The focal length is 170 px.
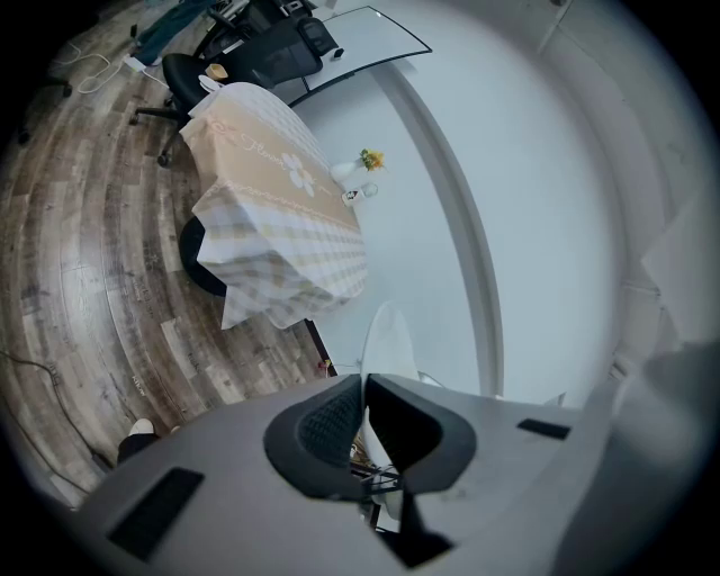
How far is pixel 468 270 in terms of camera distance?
3.356 feet

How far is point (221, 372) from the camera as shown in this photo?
65.5 cm

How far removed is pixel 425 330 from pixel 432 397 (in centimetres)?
120.3

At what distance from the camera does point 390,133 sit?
3.135ft

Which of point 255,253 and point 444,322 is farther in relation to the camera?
point 444,322

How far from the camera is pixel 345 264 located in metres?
0.665

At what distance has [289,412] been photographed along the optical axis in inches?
2.32

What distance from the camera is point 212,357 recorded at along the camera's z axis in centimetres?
64.3

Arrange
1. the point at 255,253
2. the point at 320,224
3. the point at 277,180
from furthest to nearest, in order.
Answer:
the point at 320,224 > the point at 277,180 > the point at 255,253

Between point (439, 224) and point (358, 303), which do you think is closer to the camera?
point (439, 224)

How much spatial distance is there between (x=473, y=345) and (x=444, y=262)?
670 mm

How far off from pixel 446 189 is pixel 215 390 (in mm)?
1746

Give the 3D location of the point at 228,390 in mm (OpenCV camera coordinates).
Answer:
(-667, 524, 654)

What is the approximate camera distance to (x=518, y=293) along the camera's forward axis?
833 millimetres

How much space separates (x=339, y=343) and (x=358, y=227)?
91.0 cm

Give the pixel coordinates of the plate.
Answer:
(387, 336)

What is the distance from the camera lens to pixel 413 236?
3.515 feet

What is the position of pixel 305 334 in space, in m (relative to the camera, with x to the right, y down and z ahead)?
(-0.460, 0.392, 1.357)
